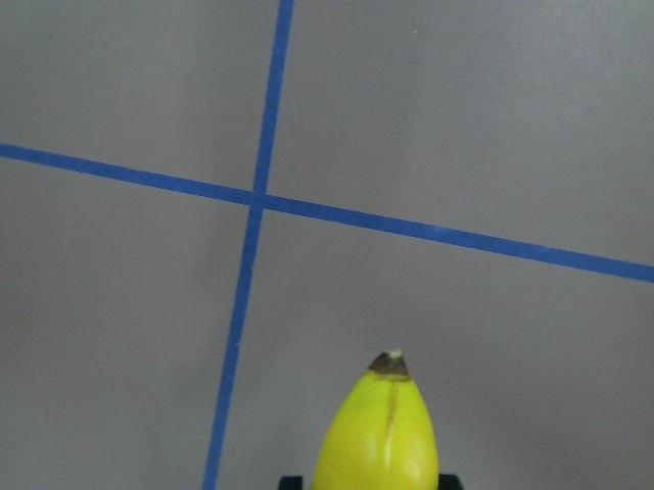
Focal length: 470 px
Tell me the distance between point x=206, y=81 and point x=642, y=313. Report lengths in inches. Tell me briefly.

The straight-line distance between point x=206, y=81 and point x=642, y=313 is 12.8 in.

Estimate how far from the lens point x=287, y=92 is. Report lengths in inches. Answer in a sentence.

From the viewpoint of this photo, point x=287, y=92 is 12.7 in away.

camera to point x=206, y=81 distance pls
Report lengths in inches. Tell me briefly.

The range from the camera to point x=206, y=81 is 13.0 in.

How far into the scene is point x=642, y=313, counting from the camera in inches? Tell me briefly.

Looking through the camera, point x=642, y=313 is about 11.7 in away.

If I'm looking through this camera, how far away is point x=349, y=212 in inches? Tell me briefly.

Point x=349, y=212 sits 12.6 in from the camera.

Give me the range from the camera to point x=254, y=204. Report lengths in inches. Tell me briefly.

The photo places point x=254, y=204 at a depth of 13.0 in.

